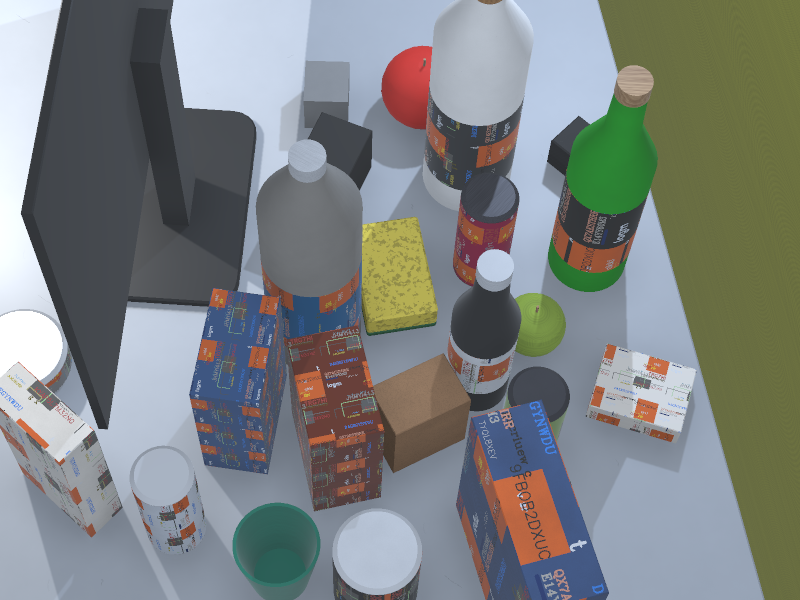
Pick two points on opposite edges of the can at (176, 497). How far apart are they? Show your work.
Real size ≈ 5.0 cm
Edges: (138, 507), (198, 492)
Apparent size = √((198 − 138)² + (507 − 492)²) = 62 px
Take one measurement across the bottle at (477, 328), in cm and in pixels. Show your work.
Real size ≈ 5.8 cm
Edges: (450, 325), (517, 334)
Apparent size = √((517 − 450)² + (334 − 325)²) = 68 px
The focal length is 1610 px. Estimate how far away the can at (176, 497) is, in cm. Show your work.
Depth = focal length × real size / apparent size = 1610 × 5.0 / 62 = 129.8 cm
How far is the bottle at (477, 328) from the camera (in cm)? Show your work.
Depth = focal length × real size / apparent size = 1610 × 5.8 / 68 = 137.3 cm
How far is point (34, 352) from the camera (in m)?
1.475
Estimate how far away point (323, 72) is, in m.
1.609
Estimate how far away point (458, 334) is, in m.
1.382
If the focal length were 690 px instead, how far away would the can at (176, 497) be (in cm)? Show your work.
Depth = focal length × real size / apparent size = 690 × 5.0 / 62 = 55.6 cm
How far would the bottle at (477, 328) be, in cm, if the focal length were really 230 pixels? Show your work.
Depth = focal length × real size / apparent size = 230 × 5.8 / 68 = 19.6 cm
